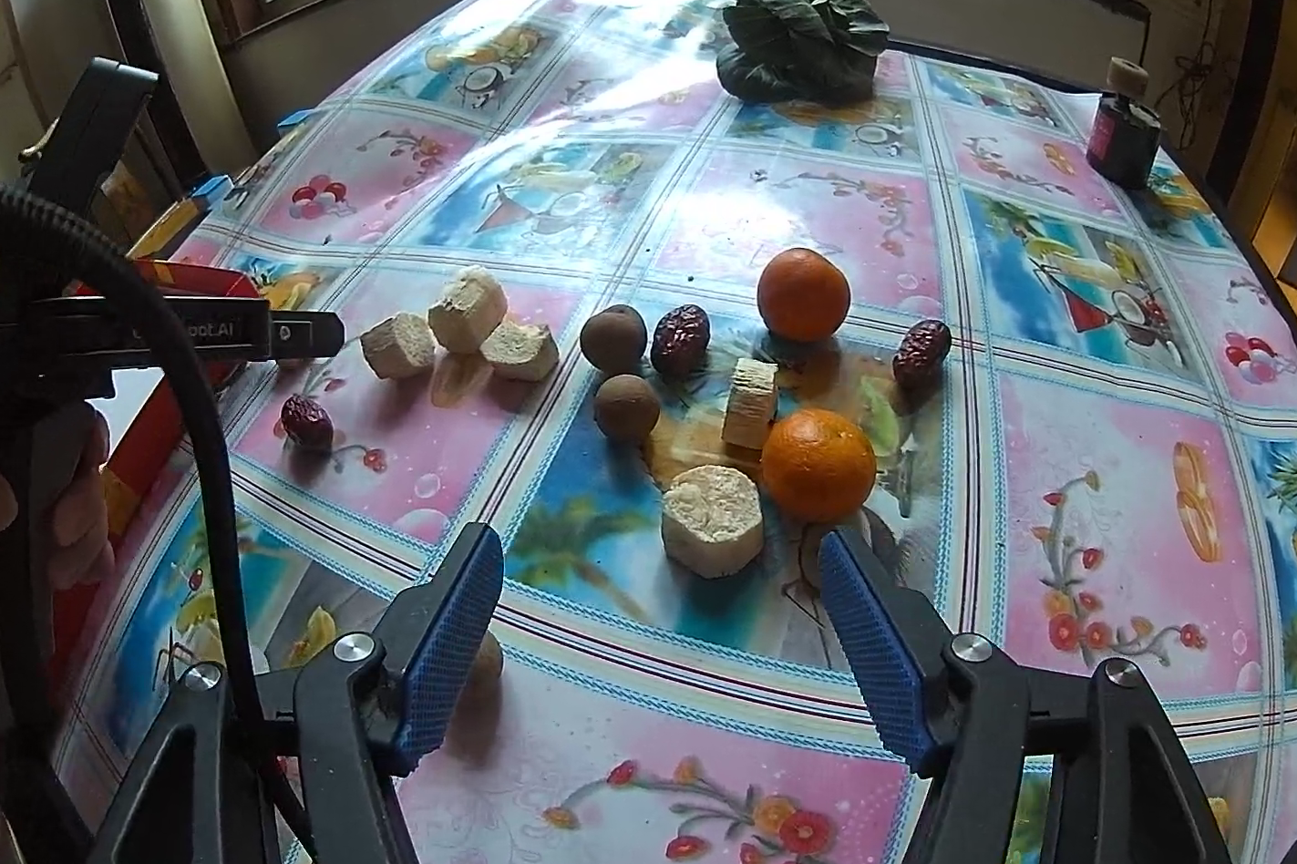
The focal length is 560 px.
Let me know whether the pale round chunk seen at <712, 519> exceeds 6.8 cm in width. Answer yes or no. no
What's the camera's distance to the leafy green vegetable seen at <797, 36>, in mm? About 342 mm from the camera.
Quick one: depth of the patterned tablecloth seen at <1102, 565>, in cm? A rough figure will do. The patterned tablecloth seen at <1102, 565> sits about 13 cm away.
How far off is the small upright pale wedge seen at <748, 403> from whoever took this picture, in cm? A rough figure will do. Estimated at 17 cm.
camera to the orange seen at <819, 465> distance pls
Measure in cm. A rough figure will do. It's about 15 cm away.
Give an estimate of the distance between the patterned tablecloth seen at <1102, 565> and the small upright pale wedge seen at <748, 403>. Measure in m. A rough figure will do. About 0.14 m.
